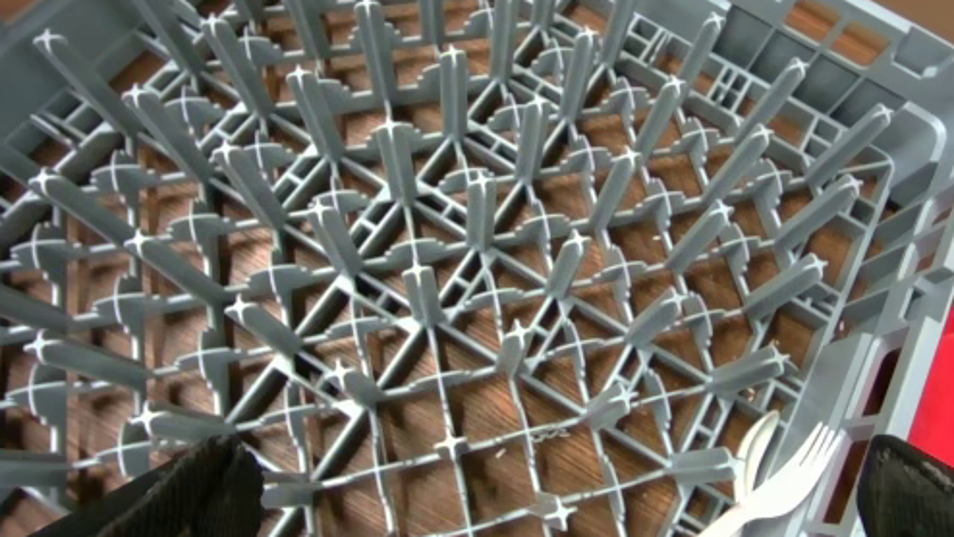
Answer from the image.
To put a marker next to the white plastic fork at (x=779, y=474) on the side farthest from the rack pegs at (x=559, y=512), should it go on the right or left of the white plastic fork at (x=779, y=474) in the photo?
Right
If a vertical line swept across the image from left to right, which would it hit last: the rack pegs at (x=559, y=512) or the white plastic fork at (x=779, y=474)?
The white plastic fork
